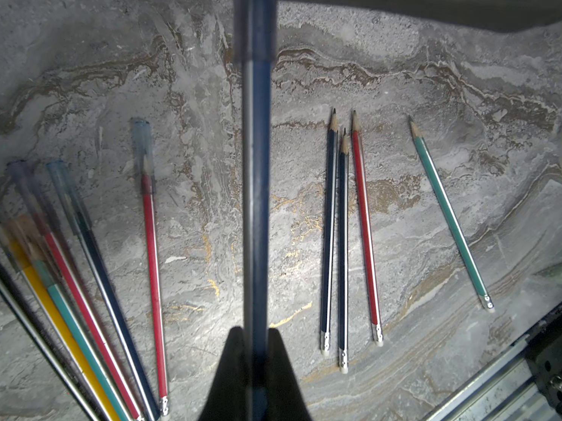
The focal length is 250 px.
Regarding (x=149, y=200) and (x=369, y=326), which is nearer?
(x=149, y=200)

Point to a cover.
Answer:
[254, 26]

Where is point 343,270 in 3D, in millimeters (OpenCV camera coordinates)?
(49, 45, 212)

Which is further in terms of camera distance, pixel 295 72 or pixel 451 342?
pixel 451 342

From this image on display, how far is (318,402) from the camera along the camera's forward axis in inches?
8.80

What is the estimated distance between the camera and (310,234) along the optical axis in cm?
20.8

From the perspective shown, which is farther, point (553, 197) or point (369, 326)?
point (553, 197)

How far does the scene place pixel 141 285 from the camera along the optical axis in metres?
0.18

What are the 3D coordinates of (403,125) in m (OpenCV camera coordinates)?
(0.101, -0.067, 0.221)

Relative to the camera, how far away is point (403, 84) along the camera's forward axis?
21.7cm

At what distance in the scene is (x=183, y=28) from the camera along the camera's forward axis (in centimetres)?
16.9

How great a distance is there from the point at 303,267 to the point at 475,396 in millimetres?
215

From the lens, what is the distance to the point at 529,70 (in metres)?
0.25

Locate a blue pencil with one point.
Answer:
(256,203)

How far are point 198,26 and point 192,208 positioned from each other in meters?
0.12

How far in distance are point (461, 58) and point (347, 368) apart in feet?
0.87

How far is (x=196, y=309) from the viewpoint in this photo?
189mm

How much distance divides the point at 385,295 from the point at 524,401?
19.3 cm

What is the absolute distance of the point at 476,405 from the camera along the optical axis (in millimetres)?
267

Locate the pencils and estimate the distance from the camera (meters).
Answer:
[343,243], 0.210 meters
